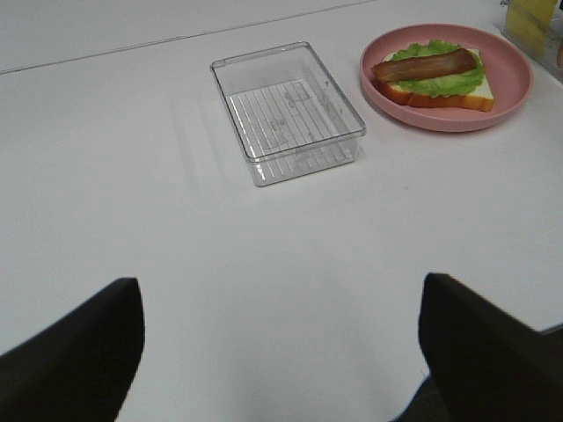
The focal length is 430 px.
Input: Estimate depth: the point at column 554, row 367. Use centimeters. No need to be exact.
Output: Approximately 7 centimeters.
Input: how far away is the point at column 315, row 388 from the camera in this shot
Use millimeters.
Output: Maybe 338 millimeters.
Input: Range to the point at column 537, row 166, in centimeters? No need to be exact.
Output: The camera is 48 centimeters from the point at column 537, row 166.
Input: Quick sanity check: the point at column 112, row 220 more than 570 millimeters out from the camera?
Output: No
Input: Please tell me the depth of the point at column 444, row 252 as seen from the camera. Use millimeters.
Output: Estimated at 413 millimeters.
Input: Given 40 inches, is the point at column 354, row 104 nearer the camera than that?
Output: Yes
